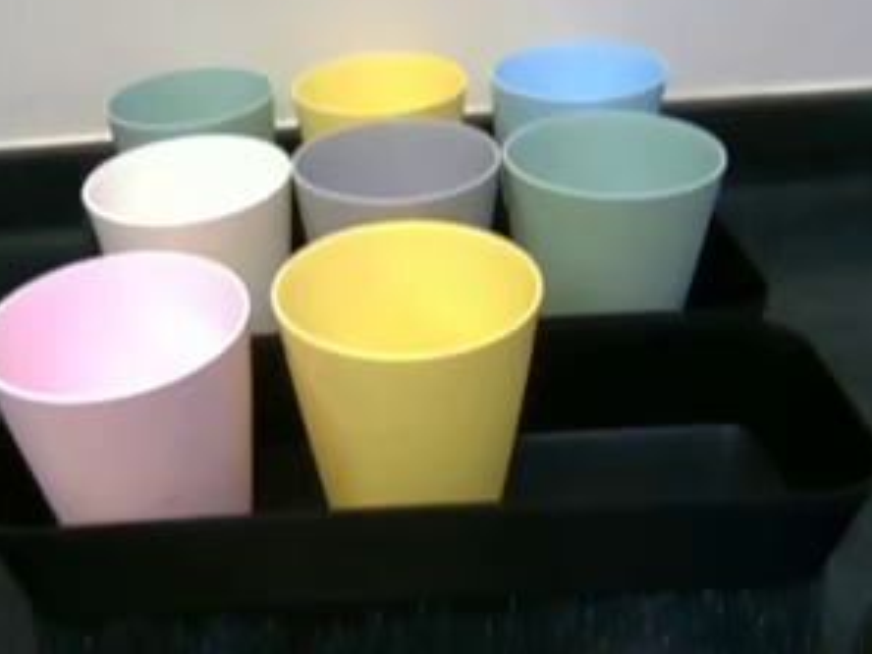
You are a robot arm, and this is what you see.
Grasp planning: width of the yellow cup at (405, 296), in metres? 0.062 m
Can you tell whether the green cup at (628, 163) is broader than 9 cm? no
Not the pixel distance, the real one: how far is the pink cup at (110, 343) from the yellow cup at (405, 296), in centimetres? 9.1 cm
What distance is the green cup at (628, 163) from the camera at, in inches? 14.0 in
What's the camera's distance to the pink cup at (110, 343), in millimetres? 286 mm
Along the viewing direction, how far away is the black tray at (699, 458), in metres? 0.323 m
